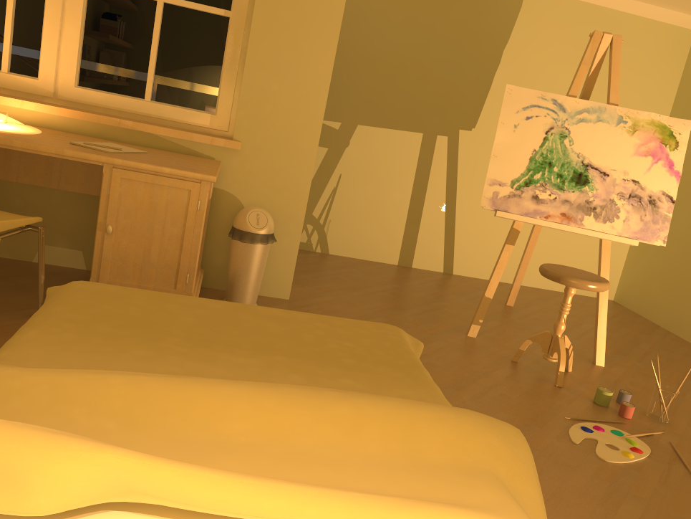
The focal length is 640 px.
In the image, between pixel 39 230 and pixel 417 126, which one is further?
pixel 417 126

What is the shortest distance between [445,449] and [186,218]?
1.80 metres

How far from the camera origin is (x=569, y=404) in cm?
297

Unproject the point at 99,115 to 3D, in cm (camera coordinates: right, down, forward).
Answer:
(-126, -74, 323)

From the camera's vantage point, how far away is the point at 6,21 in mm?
3225

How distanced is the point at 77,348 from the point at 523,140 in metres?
2.82

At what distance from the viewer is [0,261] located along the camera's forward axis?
10.9 ft

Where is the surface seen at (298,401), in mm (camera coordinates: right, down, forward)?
(-98, 297, 1336)

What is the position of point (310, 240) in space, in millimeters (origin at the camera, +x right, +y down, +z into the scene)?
(-279, -151, 5052)

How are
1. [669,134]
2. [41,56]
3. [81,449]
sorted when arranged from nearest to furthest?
[81,449] → [41,56] → [669,134]

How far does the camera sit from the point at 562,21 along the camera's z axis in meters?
4.93

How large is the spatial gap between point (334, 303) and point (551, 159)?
1.50 metres

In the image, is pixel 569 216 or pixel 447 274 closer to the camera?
pixel 569 216

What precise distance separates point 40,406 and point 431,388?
950mm

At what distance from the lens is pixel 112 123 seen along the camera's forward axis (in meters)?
3.25

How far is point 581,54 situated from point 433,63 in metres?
1.21

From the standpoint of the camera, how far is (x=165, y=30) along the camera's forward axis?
3367mm

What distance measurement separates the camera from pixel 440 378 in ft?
9.70

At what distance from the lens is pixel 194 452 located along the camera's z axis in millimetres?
1182

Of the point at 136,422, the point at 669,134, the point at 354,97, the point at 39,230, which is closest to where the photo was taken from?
the point at 136,422

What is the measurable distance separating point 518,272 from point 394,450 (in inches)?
132

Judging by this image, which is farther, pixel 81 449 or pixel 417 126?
pixel 417 126

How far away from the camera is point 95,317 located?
172cm
